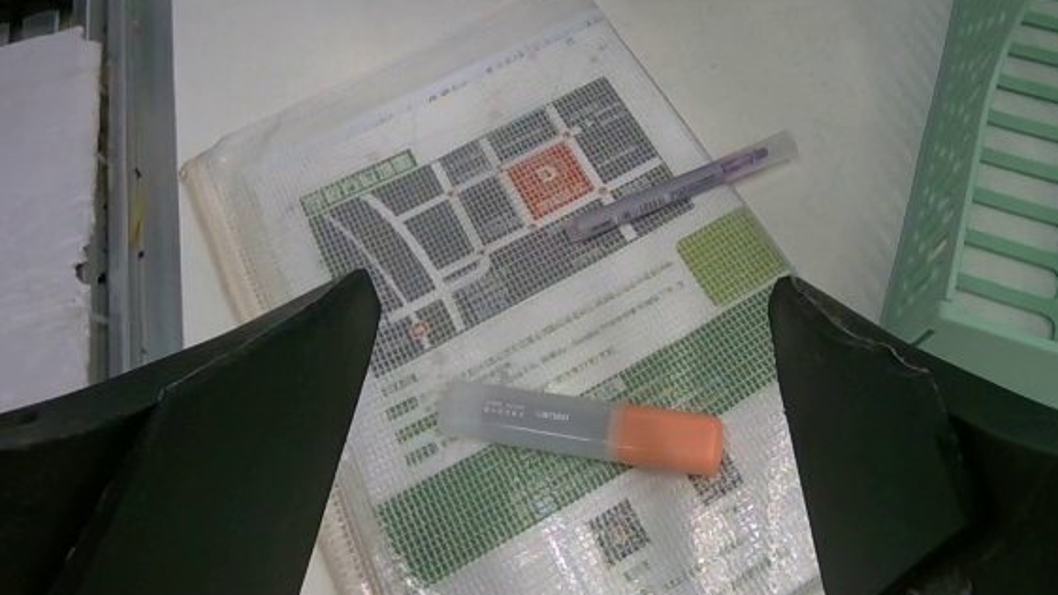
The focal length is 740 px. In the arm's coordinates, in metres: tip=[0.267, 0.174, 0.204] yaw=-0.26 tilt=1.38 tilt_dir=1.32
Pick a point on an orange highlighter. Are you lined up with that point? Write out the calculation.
Orange highlighter: at (612, 432)
Where the gripper would land if lowered vertically: (598, 450)
Offset right in the image ~ 0.005 m
Offset up in the image ~ 0.007 m
Image right, in the arm's axes = (cos(yaw), sin(yaw)) = (cos(-0.26), sin(-0.26)) = (0.966, -0.257)
Image up, in the arm's axes = (-sin(yaw), cos(yaw)) = (0.257, 0.966)
Move = offset right * image right + offset up * image up = 0.005 * (0.966, -0.257) + 0.007 * (0.257, 0.966) = (0.007, 0.005) m
Target = tip + move = (0.267, 0.174) + (0.007, 0.005) = (0.274, 0.179) m
Length of the move = sqrt(0.007**2 + 0.005**2) = 0.009 m
Lined up (within 0.02 m)? 0.009 < 0.02, so yes
